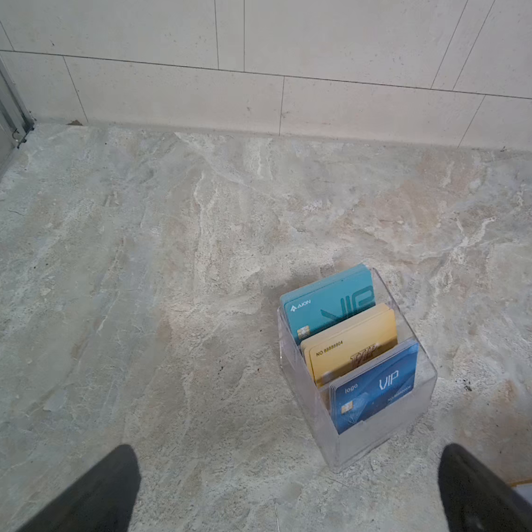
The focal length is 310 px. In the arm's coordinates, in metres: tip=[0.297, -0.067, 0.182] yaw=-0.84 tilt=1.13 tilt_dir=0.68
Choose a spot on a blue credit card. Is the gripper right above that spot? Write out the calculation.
Blue credit card: at (319, 304)
Where the gripper would land: (258, 511)
Offset right in the image: about 0.042 m
Offset up in the image: about 0.129 m
Image right, in the arm's axes = (cos(yaw), sin(yaw)) = (cos(-0.84), sin(-0.84)) = (0.667, -0.745)
Image up, in the arm's axes = (-sin(yaw), cos(yaw)) = (0.745, 0.667)
Move = offset right * image right + offset up * image up = 0.042 * (0.667, -0.745) + 0.129 * (0.745, 0.667) = (0.124, 0.055) m
New position = tip + move = (0.297, -0.067) + (0.124, 0.055) = (0.421, -0.012) m
Distance to move = sqrt(0.124^2 + 0.055^2) = 0.136 m
Lined up (within 0.02 m)? 0.136 >= 0.02, so no
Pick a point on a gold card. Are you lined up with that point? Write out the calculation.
Gold card: at (360, 337)
Where the gripper would land: (258, 511)
Offset right in the image: about 0.078 m
Offset up in the image: about 0.108 m
Image right, in the arm's axes = (cos(yaw), sin(yaw)) = (cos(-0.84), sin(-0.84)) = (0.667, -0.745)
Image up, in the arm's axes = (-sin(yaw), cos(yaw)) = (0.745, 0.667)
Move = offset right * image right + offset up * image up = 0.078 * (0.667, -0.745) + 0.108 * (0.745, 0.667) = (0.132, 0.014) m
New position = tip + move = (0.297, -0.067) + (0.132, 0.014) = (0.429, -0.053) m
Distance to move = sqrt(0.132^2 + 0.014^2) = 0.133 m
Lined up (within 0.02 m)? 0.133 >= 0.02, so no
